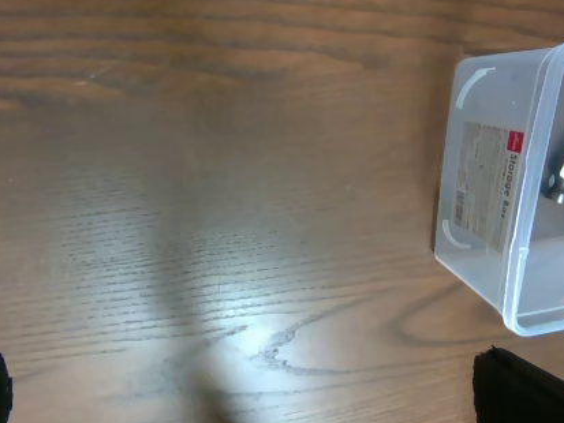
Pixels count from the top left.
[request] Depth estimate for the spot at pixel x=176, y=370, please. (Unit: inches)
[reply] about 13.5 in
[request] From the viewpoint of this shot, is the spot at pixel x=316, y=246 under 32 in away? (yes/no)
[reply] yes
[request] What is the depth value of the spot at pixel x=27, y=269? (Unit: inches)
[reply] about 11.3 in
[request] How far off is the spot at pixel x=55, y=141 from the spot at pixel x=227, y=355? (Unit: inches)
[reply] about 8.1 in
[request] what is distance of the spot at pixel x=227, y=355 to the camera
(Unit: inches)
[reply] about 13.9 in
